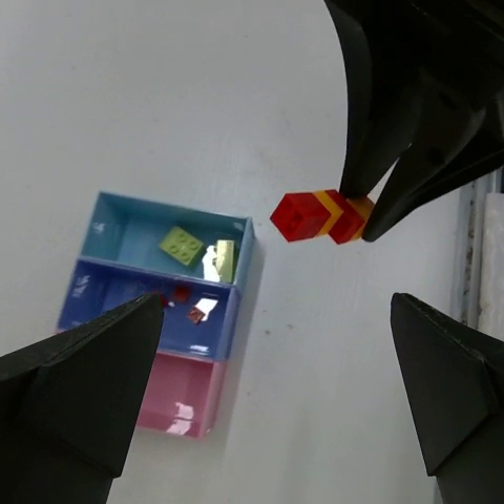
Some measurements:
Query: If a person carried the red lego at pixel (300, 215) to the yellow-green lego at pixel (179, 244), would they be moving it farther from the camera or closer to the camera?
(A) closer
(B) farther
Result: B
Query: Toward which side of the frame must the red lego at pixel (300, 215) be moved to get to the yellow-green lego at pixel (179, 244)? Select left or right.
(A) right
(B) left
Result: B
